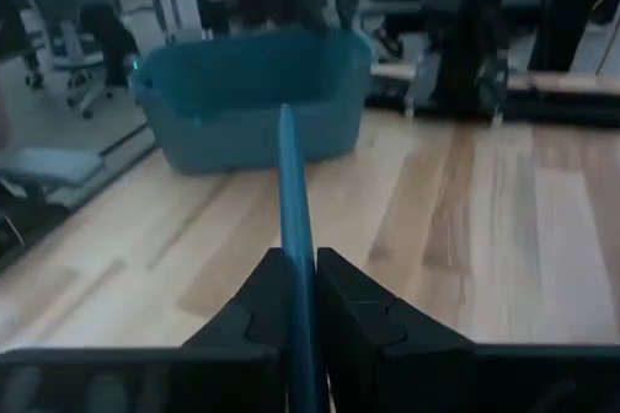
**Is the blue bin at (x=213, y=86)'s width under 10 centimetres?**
no

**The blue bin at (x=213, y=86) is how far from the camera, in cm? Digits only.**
58.2

